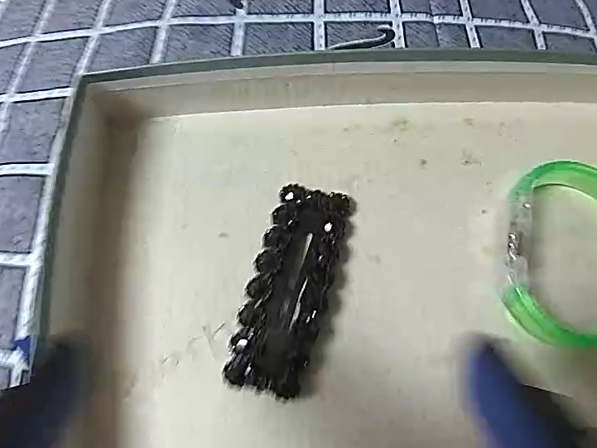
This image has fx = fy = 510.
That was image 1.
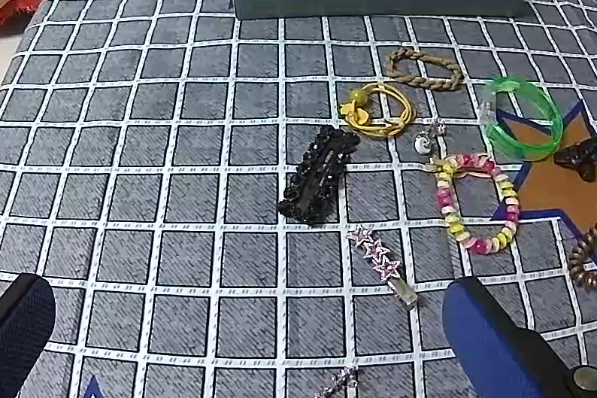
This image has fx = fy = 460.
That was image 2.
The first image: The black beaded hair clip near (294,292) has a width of twenty-eight millimetres.
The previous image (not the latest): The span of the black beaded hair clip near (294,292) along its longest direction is seventy-nine millimetres.
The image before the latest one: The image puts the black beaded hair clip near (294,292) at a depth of one hundred eighty millimetres.
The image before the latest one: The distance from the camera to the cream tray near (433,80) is two hundred seven millimetres.
